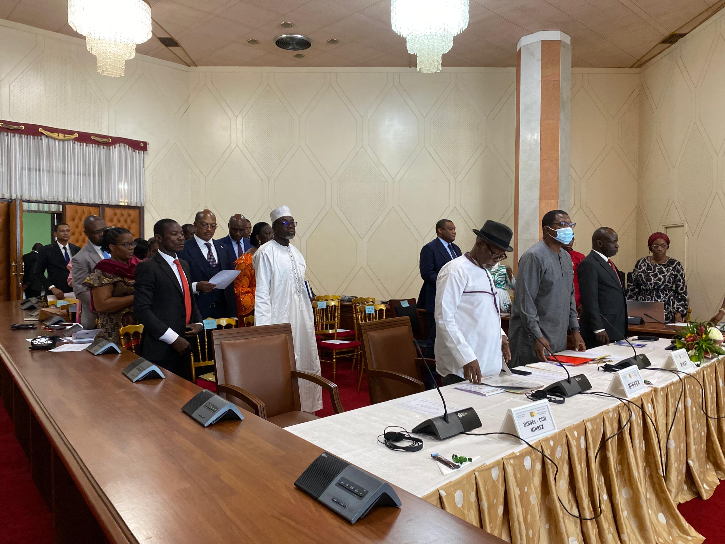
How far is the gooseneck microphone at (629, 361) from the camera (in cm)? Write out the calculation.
Edge pixels: (604, 316), (604, 370)
Real size across the view ≈ 28.7 cm
Size in the image = 370 − 316 = 54 px
Focal length ≈ 520 px
Distance = focal length × real size ÷ size in the image = 520 × 28.7 ÷ 54 = 276.4 cm
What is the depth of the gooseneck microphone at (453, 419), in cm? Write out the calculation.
Edge pixels: (432, 375), (481, 426)
Real size across the view ≈ 24.1 cm
Size in the image = √((481 − 432)² + (426 − 375)²) = 71 px
Distance = focal length × real size ÷ size in the image = 520 × 24.1 ÷ 71 = 176.5 cm
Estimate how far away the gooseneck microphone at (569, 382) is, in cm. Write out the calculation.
Edge pixels: (539, 338), (539, 398)
Real size across the view ≈ 26.1 cm
Size in the image = 398 − 338 = 60 px
Distance = focal length × real size ÷ size in the image = 520 × 26.1 ÷ 60 = 226.2 cm
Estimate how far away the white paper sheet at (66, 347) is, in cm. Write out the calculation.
Edge pixels: (47, 351), (91, 343)
Real size across the view ≈ 26.9 cm
Size in the image = √((91 − 47)² + (351 − 343)²) = 45 px
Distance = focal length × real size ÷ size in the image = 520 × 26.9 ÷ 45 = 310.8 cm
